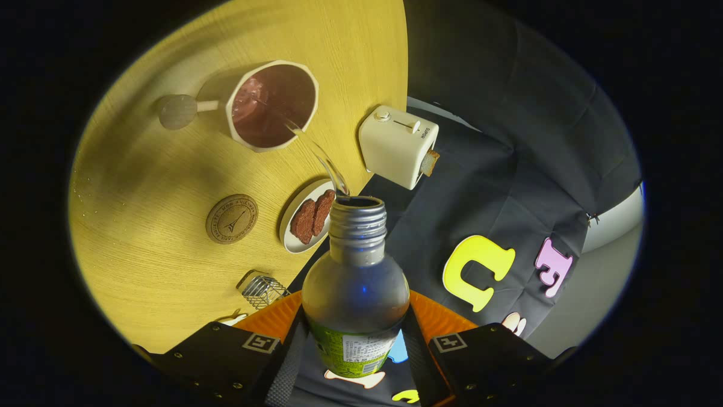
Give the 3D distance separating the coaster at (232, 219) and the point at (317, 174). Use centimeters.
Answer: 20.7cm
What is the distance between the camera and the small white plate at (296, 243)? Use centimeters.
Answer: 43.3cm
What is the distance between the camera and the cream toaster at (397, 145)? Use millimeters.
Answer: 415mm
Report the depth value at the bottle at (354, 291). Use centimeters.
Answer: 8.8cm
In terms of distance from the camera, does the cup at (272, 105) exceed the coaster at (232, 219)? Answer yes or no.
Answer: no
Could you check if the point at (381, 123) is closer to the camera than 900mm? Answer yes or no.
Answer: yes
